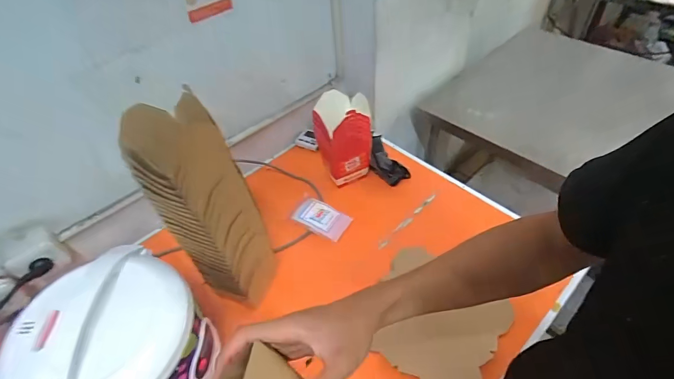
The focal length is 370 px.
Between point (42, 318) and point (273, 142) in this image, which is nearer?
point (42, 318)

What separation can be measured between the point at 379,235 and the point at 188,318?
1.593ft

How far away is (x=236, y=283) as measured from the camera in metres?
0.644

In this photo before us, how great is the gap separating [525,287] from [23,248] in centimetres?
82.6

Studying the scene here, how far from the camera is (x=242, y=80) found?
94.4 cm

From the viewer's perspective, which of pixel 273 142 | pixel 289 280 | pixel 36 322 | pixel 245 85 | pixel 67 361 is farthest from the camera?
pixel 273 142

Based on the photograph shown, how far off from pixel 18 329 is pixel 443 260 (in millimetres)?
573

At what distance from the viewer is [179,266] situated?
0.827 metres

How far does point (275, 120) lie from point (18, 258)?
0.643m

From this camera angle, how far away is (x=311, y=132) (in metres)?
1.098

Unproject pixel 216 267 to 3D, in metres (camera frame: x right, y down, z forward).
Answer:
(-0.201, 0.130, 0.616)

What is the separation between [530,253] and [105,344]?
1.767 feet

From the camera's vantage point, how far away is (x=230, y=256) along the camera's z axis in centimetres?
60.0

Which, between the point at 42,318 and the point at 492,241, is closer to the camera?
the point at 492,241

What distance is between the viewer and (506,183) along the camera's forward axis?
186.0cm

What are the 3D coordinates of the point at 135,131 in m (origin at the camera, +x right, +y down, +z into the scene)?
(-0.251, -0.072, 0.460)

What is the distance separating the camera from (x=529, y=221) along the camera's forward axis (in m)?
0.452

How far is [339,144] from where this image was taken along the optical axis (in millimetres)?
865

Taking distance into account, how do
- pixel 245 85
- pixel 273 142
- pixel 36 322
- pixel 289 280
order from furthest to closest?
pixel 273 142 → pixel 245 85 → pixel 289 280 → pixel 36 322

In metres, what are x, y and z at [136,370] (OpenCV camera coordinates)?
(-0.258, 0.234, 0.477)

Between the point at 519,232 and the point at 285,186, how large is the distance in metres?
0.672

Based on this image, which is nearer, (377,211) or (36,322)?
(36,322)

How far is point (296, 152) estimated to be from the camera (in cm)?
105.1
